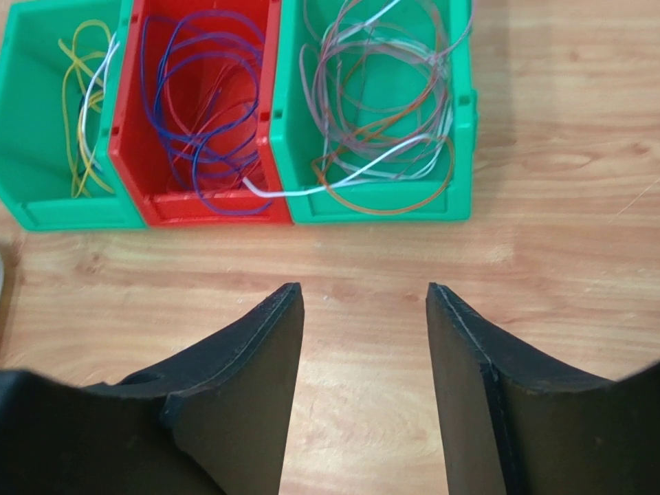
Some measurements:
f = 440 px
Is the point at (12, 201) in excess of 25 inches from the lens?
no

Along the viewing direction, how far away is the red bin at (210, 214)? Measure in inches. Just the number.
13.0

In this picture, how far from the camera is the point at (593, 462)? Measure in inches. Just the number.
1.7

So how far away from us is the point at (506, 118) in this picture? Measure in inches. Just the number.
12.3

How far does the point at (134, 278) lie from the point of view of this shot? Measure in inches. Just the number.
15.0

